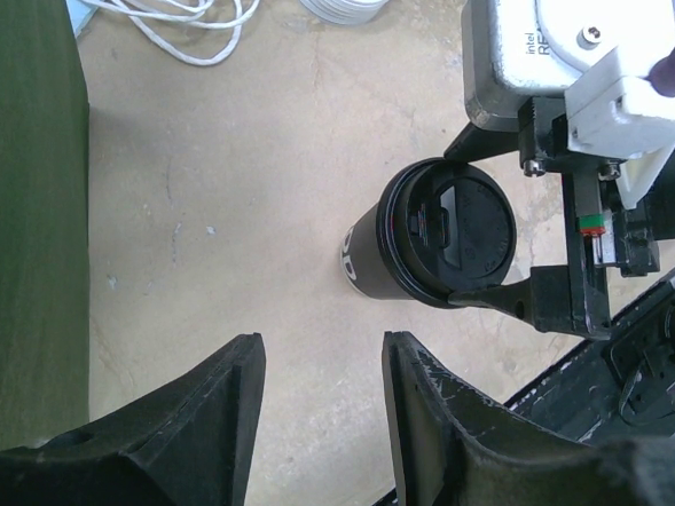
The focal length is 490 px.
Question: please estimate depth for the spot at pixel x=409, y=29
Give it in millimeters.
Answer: 435

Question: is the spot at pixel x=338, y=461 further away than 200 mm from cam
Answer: yes

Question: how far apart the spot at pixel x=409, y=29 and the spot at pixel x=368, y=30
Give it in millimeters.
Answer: 42

